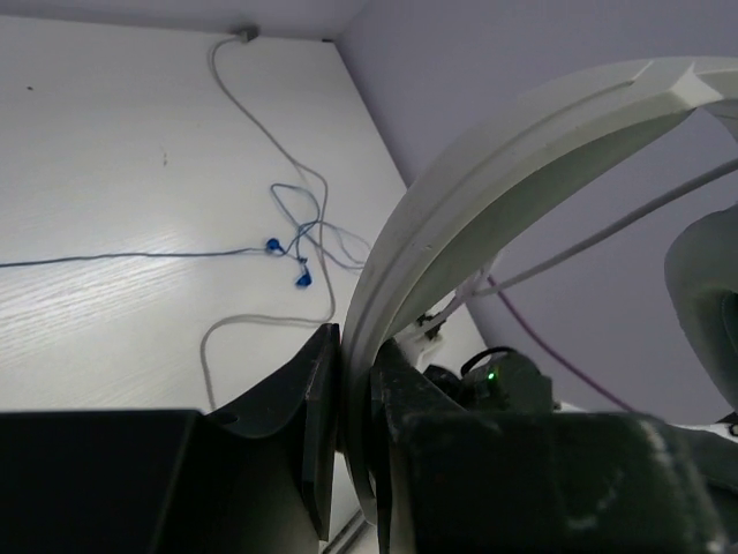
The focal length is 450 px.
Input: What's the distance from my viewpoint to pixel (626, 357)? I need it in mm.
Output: About 778 millimeters.
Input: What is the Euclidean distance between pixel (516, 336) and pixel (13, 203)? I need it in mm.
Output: About 799 millimeters.
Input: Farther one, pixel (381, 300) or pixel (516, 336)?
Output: Pixel (516, 336).
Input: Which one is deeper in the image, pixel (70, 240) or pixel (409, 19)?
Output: Pixel (409, 19).
